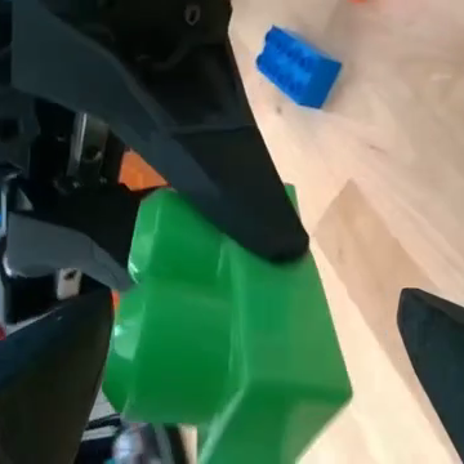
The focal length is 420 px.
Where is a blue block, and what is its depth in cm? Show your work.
Location: (302, 70)
Opposite edges: (281, 90), (309, 45)
Apparent size = √((309 − 281)² + (90 − 45)²) = 53 px
Physical size ≈ 3.2 cm
Distance = focal length × physical size / apparent size = 420 × 3.2 / 53 = 25.4 cm
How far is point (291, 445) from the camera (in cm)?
7.6
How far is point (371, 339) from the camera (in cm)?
23.5
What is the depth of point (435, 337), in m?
0.09
